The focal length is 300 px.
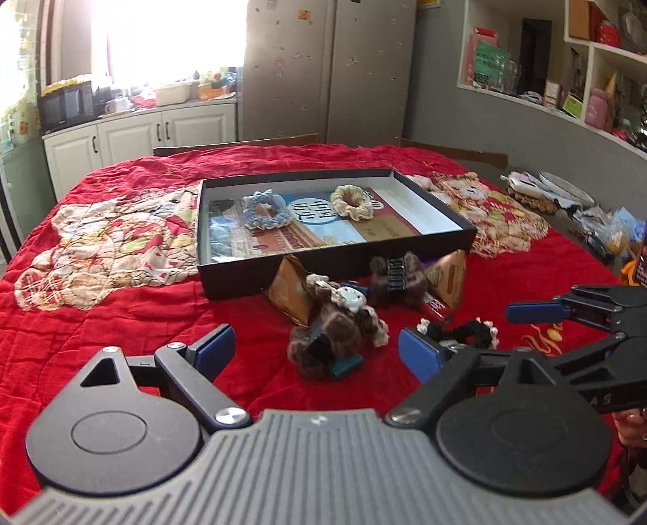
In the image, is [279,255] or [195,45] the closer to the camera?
[279,255]

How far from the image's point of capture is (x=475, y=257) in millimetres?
354

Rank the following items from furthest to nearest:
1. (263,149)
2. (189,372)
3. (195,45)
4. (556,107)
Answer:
(195,45), (556,107), (263,149), (189,372)

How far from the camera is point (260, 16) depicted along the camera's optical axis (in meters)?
1.056

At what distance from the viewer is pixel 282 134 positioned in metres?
1.443

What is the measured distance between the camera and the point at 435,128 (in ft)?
4.709

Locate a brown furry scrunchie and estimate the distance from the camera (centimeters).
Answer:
(337,322), 18.9 centimeters

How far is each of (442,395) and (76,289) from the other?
352 mm

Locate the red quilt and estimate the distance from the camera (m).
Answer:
[121,307], 0.243 m

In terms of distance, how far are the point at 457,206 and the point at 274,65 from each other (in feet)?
3.951

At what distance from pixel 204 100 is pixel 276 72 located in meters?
0.622

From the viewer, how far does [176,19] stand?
145.8cm

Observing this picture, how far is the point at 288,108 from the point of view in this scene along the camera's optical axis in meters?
1.373

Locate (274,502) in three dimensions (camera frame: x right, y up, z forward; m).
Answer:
(-0.007, -0.040, 0.036)

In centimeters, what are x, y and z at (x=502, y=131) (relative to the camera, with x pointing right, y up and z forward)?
(77.7, 53.4, 103.5)

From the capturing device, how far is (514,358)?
0.079 meters

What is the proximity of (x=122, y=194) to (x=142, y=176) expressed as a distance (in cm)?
7.1

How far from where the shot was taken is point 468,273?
12.79 inches

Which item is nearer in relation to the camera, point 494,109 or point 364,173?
point 364,173
